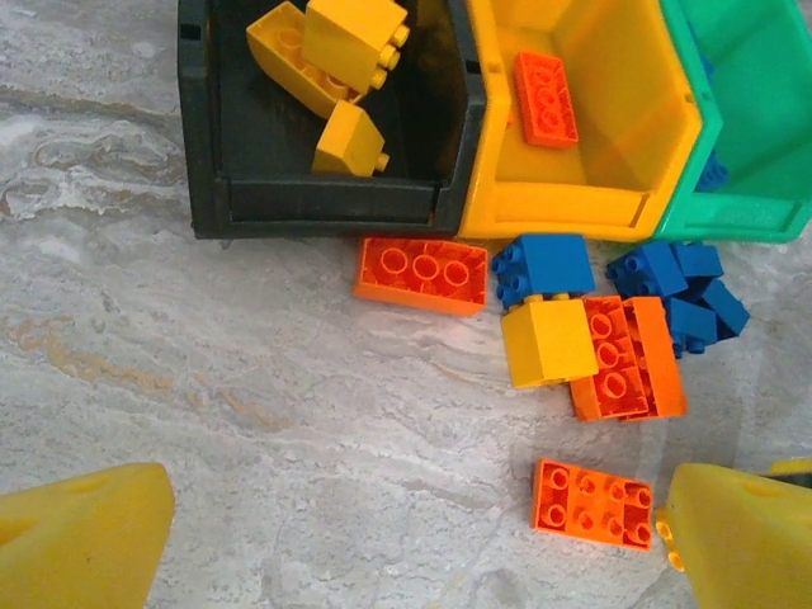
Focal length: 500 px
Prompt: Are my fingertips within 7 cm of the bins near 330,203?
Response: No

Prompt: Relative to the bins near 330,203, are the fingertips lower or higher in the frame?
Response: Lower

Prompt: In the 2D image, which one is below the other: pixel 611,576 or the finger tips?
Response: Pixel 611,576

